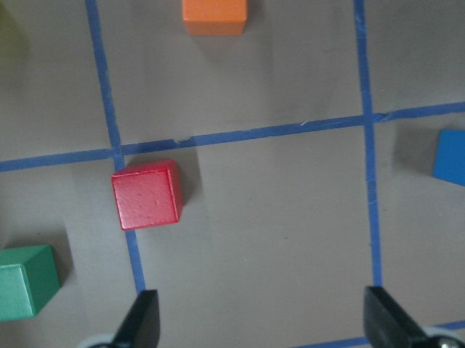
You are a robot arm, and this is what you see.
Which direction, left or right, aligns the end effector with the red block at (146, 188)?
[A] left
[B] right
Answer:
A
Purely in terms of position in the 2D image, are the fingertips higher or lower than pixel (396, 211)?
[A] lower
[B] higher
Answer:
A
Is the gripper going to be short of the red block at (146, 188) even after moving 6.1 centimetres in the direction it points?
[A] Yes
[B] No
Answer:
A
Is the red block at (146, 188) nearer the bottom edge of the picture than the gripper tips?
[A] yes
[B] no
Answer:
B
